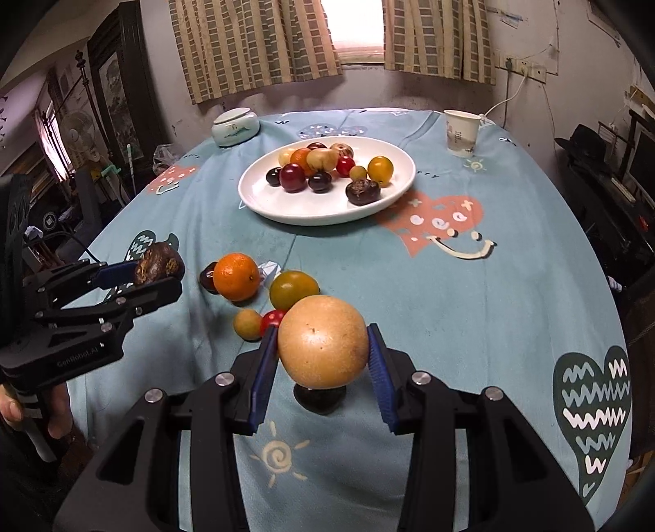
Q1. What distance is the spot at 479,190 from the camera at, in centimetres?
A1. 30.5

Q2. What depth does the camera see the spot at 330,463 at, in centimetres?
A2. 13.3

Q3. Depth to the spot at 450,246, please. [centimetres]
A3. 24.6

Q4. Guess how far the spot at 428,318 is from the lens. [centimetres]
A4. 19.7

